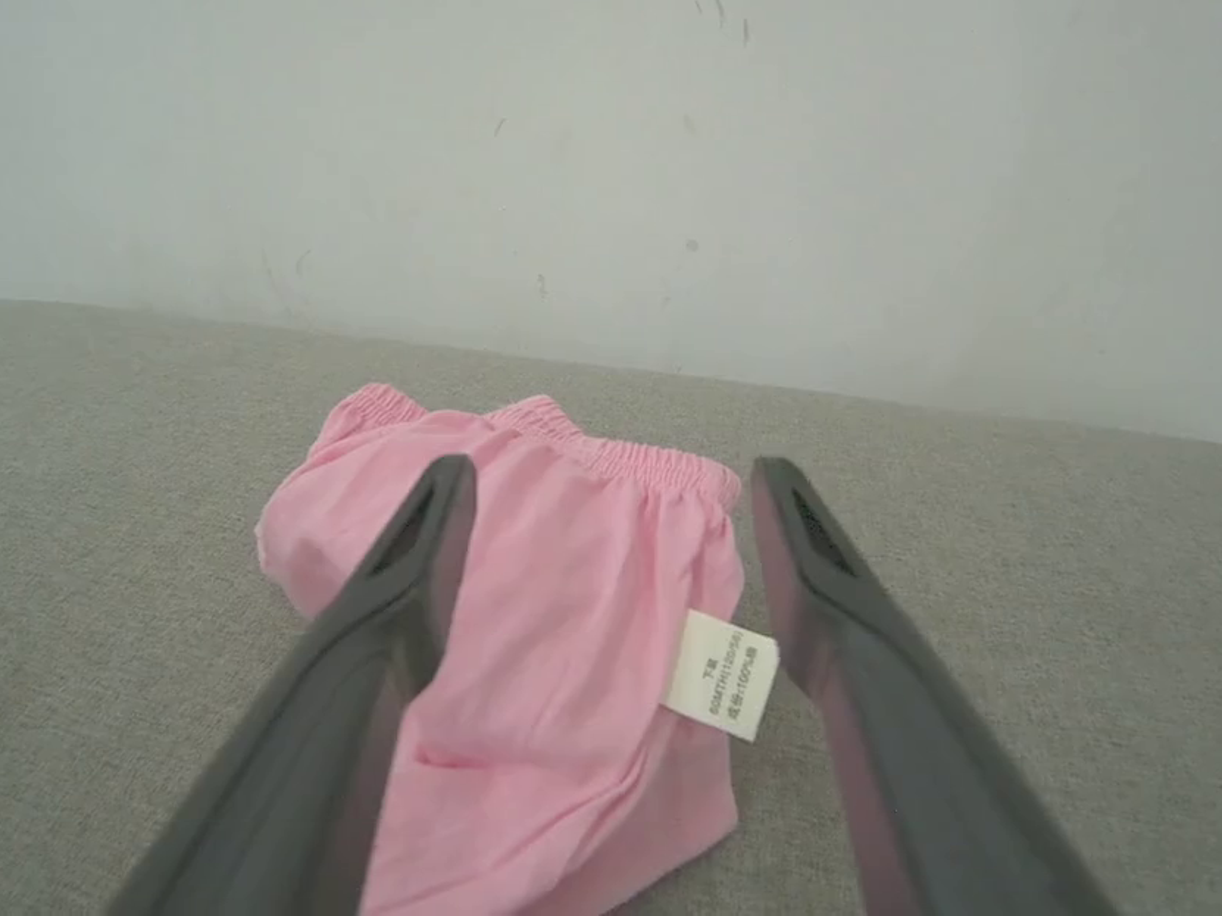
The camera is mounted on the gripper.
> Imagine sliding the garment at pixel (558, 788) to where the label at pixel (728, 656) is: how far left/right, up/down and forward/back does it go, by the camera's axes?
4.3 centimetres right, 3.0 centimetres up, 0.9 centimetres forward
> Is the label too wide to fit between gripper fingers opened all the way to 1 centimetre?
Yes
